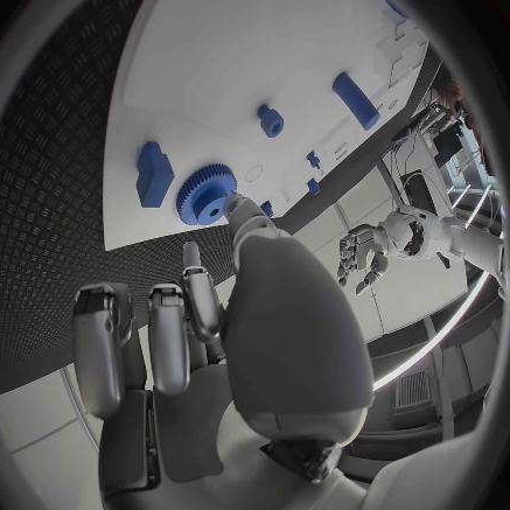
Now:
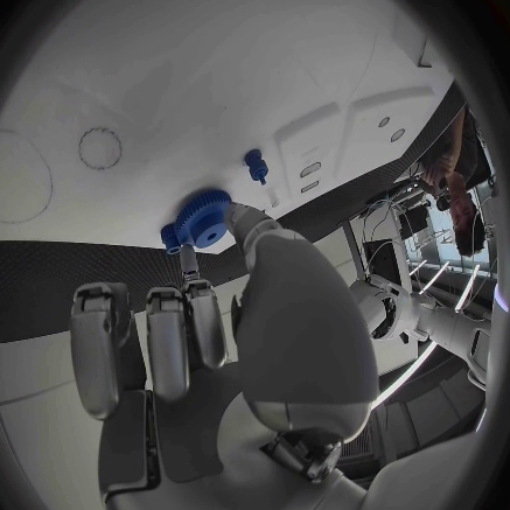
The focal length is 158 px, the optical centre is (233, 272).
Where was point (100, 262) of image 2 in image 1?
[215, 239]
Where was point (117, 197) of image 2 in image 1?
[248, 193]
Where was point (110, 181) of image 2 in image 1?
[249, 185]
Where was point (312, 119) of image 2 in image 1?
[338, 129]
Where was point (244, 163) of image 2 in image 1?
[306, 159]
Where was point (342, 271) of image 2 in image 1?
[384, 209]
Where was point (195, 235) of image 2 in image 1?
moved
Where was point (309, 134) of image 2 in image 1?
[338, 135]
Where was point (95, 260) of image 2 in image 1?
[212, 239]
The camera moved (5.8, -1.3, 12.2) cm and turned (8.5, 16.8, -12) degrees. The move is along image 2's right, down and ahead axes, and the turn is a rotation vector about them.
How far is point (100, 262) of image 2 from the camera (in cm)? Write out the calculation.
Same point in image 1: (215, 239)
Lens distortion: too large to triangulate
Depth by eye ≈ 16.1 cm
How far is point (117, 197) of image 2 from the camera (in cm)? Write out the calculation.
Same point in image 1: (248, 193)
Lens distortion: too large to triangulate
Depth by eye ≈ 9.1 cm
